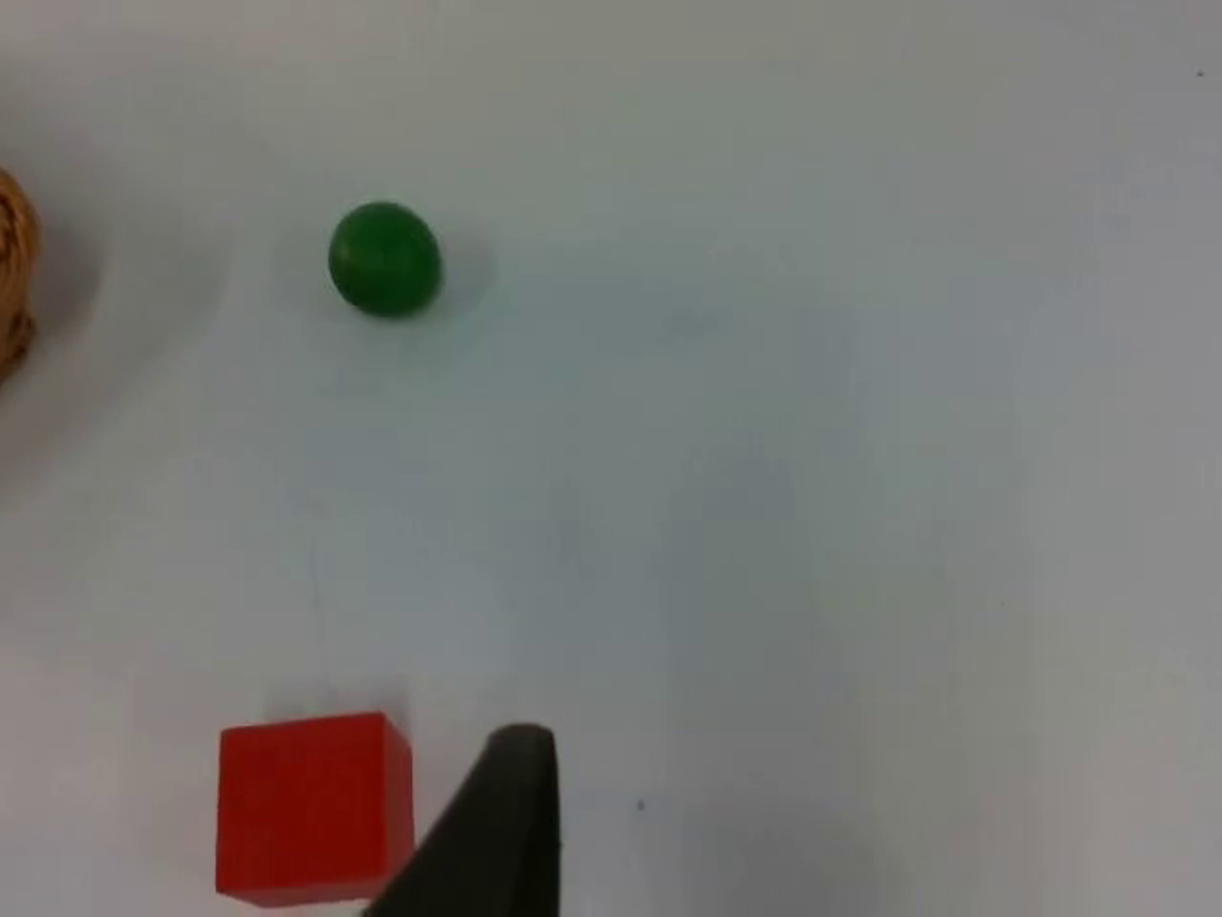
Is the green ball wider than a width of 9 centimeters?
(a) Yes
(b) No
b
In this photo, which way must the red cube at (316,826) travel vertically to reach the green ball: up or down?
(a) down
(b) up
b
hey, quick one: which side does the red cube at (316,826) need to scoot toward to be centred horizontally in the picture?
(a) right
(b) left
a
